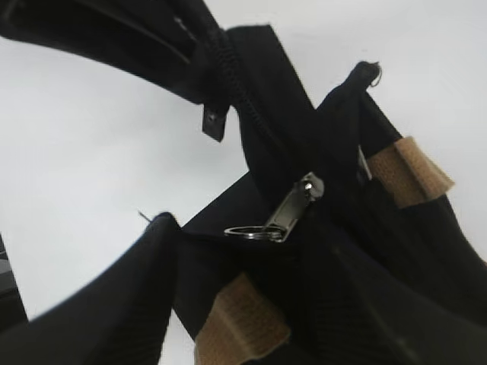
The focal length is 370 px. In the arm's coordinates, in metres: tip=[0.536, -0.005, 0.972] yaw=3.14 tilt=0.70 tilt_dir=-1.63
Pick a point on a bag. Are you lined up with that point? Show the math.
Bag: pixel (333, 258)
Spot straight below the gripper: (225, 262)
Error right in the picture ≈ 0.021 m
Error up in the picture ≈ -0.005 m
Picture right, in the arm's axes = (cos(yaw), sin(yaw)) = (cos(3.14), sin(3.14)) = (-1.000, 0.002)
Picture up, in the arm's axes = (-sin(yaw), cos(yaw)) = (-0.002, -1.000)
Move = error right × picture right + error up × picture up = 0.021 × (-1.000, 0.002) + (-0.005) × (-0.002, -1.000) = (-0.021, 0.005) m
New position = tip + move = (0.536, -0.005) + (-0.021, 0.005) = (0.515, 0.000) m
Length of the move = √((-0.021)² + 0.005²) = 0.022 m
Lined up (within 0.02 m)? 0.022 ≥ 0.02, so no
